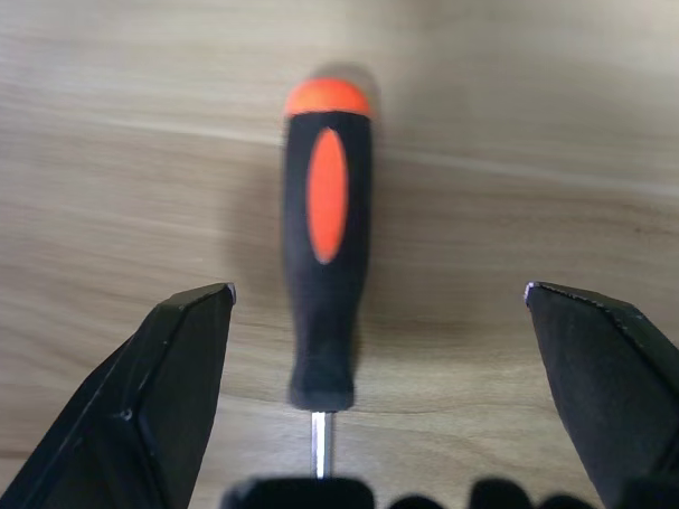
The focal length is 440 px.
What distance separates the point at <154, 247> from the camera (cm)? Digits only.
Answer:
14.3
Quick sanity check: the point at <169, 131> more than 7 centimeters out from the camera? Yes or no?
Answer:
Yes
I'd like the distance from the camera to the point at <125, 280>. Answer in cm. Digits only.
Answer:
14.3
Which of these is closer to the viewer: the point at <596, 343> or the point at <345, 441>?
Answer:
point at <596, 343>
